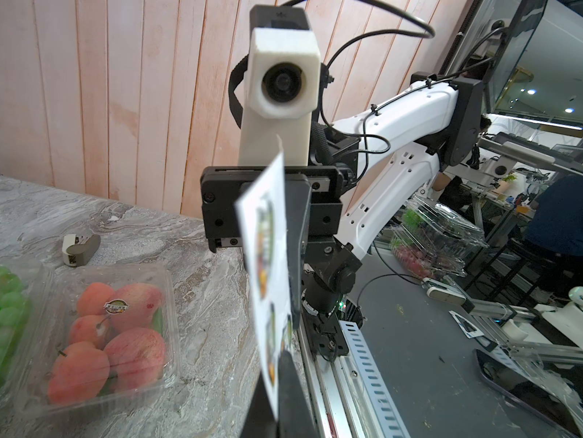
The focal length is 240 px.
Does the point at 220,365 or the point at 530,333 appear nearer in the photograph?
the point at 220,365

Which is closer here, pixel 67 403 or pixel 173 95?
pixel 67 403

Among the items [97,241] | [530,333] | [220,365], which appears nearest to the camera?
[220,365]

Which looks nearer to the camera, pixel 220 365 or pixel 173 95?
pixel 220 365

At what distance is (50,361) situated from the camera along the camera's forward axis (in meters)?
0.225

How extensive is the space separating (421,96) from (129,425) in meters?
0.521

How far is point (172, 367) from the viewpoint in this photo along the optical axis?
0.834 ft

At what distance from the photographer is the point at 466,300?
67.5cm

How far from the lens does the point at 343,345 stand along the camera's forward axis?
41.9cm

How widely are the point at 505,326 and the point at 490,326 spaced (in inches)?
1.73

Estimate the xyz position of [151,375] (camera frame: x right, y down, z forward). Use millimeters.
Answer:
(-144, 150, 240)

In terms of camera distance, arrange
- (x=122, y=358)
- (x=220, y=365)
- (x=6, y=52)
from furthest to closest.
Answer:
(x=6, y=52)
(x=220, y=365)
(x=122, y=358)

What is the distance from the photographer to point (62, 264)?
377mm

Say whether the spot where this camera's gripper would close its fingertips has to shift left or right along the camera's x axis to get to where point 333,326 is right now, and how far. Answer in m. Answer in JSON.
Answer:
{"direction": "right", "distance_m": 0.080}

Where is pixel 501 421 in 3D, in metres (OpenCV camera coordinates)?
(0.343, 0.309, 0.414)

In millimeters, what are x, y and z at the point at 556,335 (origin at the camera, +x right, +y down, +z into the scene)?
(719, 298, 703)

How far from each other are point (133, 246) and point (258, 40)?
18.56 inches

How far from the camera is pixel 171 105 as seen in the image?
55.8 cm

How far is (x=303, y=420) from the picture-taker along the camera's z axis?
0.205 feet

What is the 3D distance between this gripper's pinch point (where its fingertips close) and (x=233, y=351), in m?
0.301

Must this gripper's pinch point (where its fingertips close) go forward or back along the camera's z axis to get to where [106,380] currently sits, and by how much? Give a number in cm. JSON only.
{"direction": "forward", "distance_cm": 12.6}

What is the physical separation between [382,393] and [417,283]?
394mm

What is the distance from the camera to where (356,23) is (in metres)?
0.563

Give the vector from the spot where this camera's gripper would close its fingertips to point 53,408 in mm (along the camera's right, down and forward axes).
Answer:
(-201, 101, 102)

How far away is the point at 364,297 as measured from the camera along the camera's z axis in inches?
22.41

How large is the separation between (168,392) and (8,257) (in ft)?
1.092

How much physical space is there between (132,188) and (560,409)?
1003 millimetres
